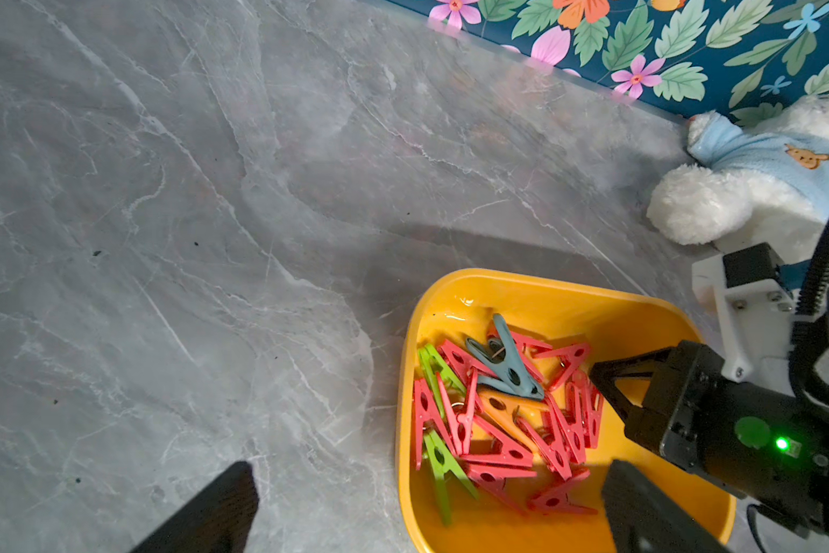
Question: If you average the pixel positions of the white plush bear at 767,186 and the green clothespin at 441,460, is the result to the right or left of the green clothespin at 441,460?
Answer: Right

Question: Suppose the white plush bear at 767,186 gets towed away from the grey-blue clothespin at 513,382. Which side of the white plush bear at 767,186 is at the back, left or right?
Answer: Left

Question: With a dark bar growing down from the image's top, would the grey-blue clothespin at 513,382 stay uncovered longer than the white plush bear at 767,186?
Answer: Yes

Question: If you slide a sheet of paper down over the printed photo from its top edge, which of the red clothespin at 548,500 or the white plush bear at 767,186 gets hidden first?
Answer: The white plush bear

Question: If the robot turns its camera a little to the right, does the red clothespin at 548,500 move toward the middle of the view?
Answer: Yes

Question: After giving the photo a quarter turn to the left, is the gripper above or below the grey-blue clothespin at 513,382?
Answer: Below

